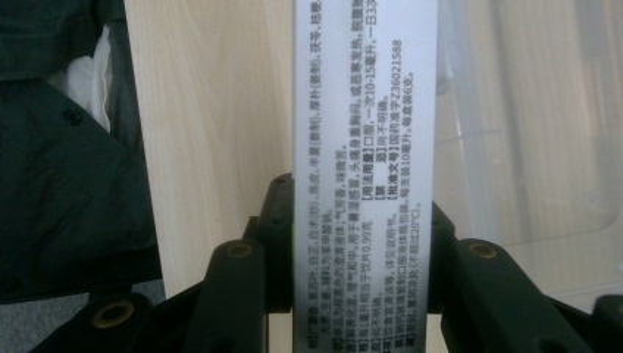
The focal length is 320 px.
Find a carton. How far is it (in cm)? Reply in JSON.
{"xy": [366, 147], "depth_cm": 6.9}
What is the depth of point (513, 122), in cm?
27.1
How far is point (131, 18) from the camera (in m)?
0.251
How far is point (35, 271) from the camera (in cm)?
33.8
